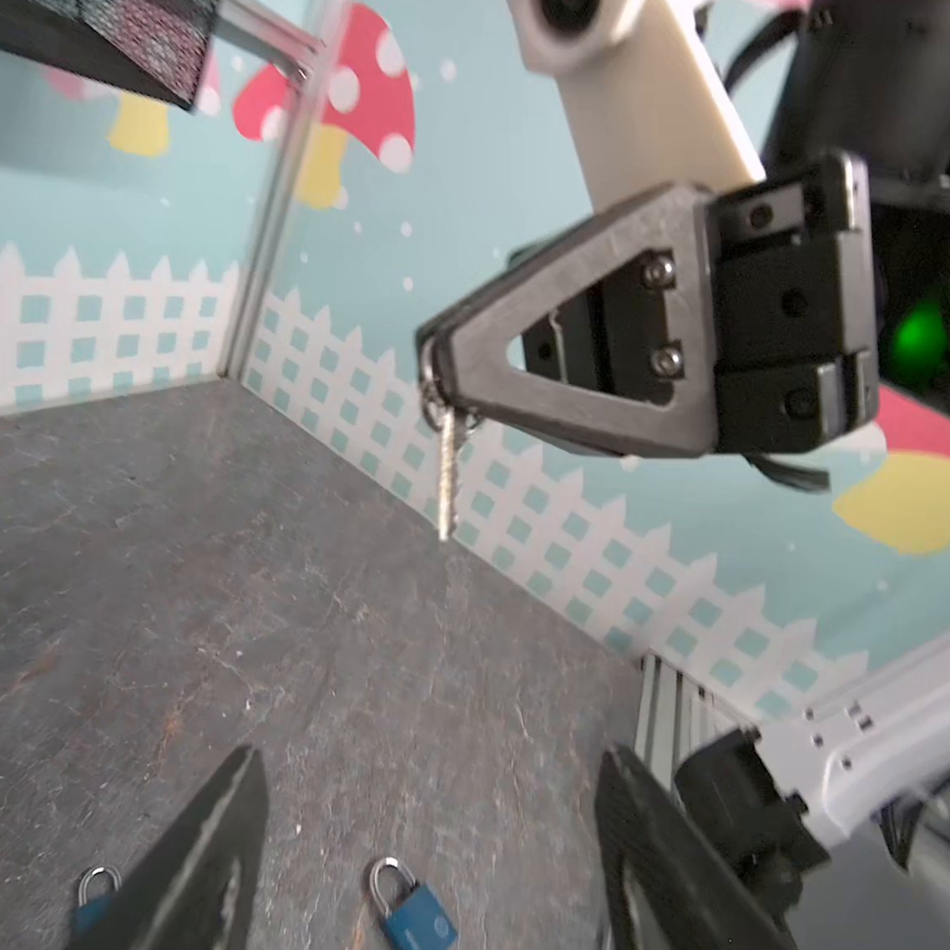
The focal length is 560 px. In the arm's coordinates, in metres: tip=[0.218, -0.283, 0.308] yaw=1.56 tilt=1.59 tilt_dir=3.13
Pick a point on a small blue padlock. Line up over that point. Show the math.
Small blue padlock: at (420, 931)
Going straight down, the gripper lands: below the image
Offset right in the image ≈ 0.120 m
Offset up in the image ≈ 0.130 m
Image right, in the arm's axes = (cos(yaw), sin(yaw)) = (cos(1.56), sin(1.56)) = (0.011, 1.000)
Image up, in the arm's axes = (-sin(yaw), cos(yaw)) = (-1.000, 0.011)
Move = offset right · image right + offset up · image up = 0.120 · (0.011, 1.000) + 0.130 · (-1.000, 0.011) = (-0.129, 0.121) m
Target = tip + move = (0.218, -0.283) + (-0.129, 0.121) = (0.089, -0.162) m
Length of the move = √((-0.129)² + 0.121²) = 0.177 m
Already lined up (within 0.02 m)? 0.177 ≥ 0.02, so no
